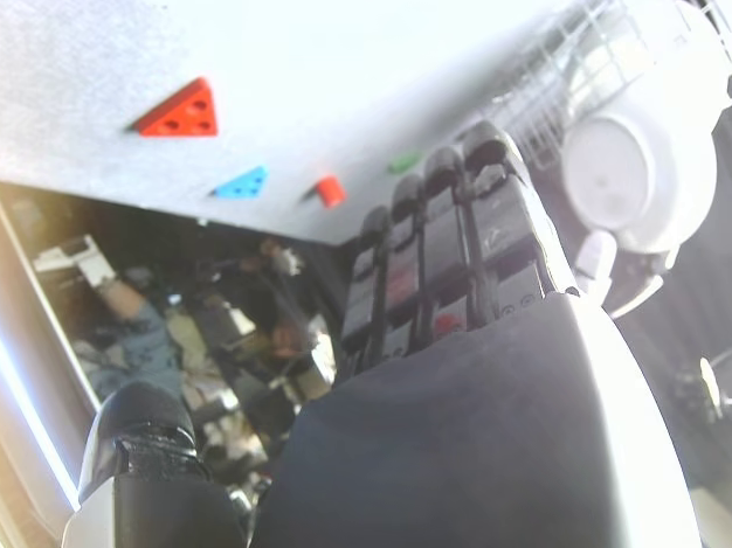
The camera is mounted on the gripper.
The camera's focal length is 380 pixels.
depth reading for the surface at (7, 403) = 39.4 cm
camera-to-surface at (414, 84) distance = 37.9 cm
the surface at (280, 404) or the surface at (146, 143) farther away = the surface at (280, 404)
depth difference (the surface at (40, 399) farther than the surface at (96, 37)) = 24.2 cm
